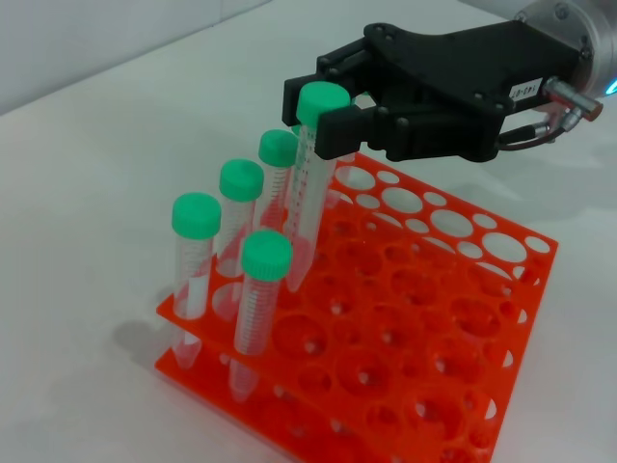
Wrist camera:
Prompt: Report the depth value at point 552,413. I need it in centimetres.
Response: 33.1 cm

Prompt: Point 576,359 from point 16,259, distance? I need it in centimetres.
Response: 33.9 cm

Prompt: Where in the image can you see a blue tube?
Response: There isn't a blue tube in this view.

